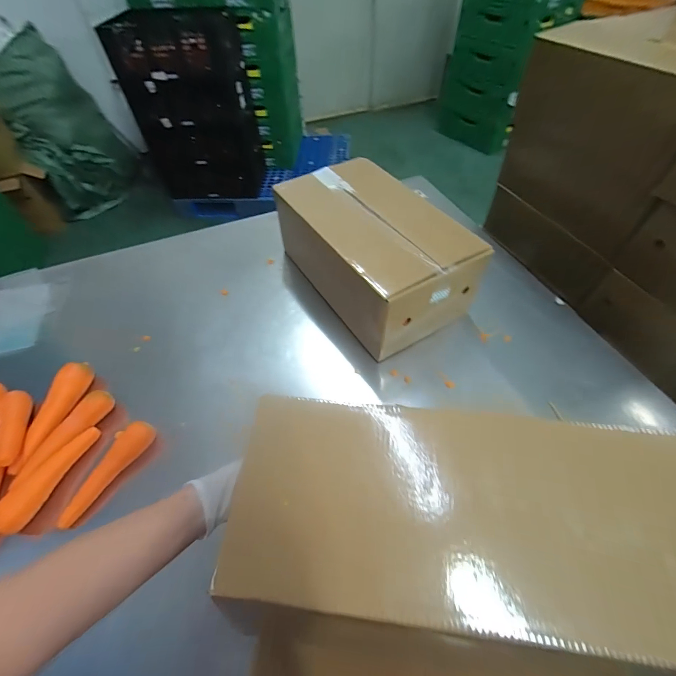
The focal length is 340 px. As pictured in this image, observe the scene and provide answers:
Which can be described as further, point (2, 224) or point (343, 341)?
point (2, 224)

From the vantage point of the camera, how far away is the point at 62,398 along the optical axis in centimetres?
61.9

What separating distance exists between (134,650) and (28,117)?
2.649m

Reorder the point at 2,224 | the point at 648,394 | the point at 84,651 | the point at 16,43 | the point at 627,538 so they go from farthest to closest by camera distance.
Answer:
the point at 2,224, the point at 16,43, the point at 648,394, the point at 84,651, the point at 627,538

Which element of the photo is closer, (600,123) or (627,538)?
(627,538)

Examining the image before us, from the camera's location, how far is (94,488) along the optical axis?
0.531 m

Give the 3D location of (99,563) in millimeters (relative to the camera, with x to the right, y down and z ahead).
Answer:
(-193, 182, 275)

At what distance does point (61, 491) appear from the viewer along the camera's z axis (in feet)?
1.826

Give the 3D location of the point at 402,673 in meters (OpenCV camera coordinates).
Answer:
(0.071, 0.368, 0.372)

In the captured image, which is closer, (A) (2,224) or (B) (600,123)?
(B) (600,123)

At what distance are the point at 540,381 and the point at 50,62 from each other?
9.554 ft

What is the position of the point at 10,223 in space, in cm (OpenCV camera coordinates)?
(-202.0, -70.8, 209.5)

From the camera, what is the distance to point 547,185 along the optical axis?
33.22 inches

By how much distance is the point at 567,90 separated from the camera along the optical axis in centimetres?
72.2

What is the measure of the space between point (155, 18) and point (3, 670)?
222.0 cm

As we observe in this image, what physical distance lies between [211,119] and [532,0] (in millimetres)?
1836

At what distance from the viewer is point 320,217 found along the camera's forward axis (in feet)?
2.133

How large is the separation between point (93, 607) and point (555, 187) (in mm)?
1081

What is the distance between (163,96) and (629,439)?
2261 mm

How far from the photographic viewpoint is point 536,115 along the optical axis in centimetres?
80.3

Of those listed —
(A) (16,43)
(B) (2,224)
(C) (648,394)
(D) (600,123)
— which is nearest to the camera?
(C) (648,394)

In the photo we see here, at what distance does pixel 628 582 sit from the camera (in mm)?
339

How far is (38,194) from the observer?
6.977 feet
